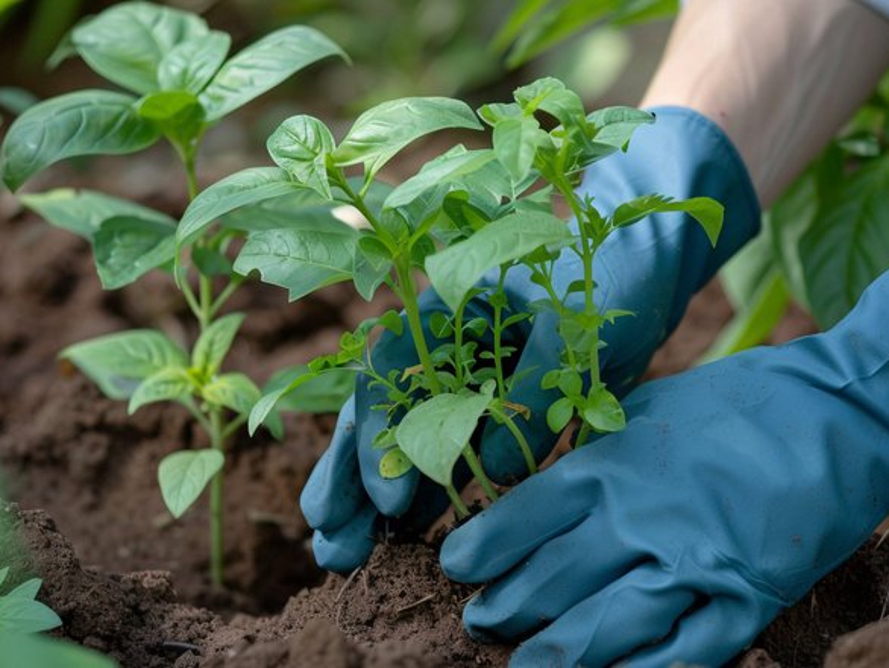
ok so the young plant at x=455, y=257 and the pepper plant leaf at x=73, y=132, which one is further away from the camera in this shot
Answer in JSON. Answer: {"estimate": "pepper plant leaf"}
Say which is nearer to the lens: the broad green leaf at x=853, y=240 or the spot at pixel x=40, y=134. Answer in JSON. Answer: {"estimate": "spot at pixel x=40, y=134"}
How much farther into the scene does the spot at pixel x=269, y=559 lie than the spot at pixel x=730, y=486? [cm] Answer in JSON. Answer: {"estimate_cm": 18.5}
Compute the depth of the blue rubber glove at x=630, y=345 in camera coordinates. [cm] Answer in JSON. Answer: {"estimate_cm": 79.9}
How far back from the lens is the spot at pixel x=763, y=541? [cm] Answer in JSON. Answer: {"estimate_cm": 72.0}
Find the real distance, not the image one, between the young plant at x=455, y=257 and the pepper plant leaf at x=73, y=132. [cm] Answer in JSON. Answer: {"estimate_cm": 22.0}
